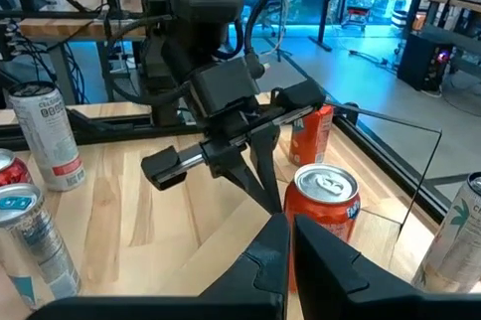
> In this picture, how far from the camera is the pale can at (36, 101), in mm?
411 mm
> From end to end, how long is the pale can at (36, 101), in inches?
6 in
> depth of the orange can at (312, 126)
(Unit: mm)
539 mm
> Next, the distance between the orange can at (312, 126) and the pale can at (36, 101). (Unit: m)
0.39 m
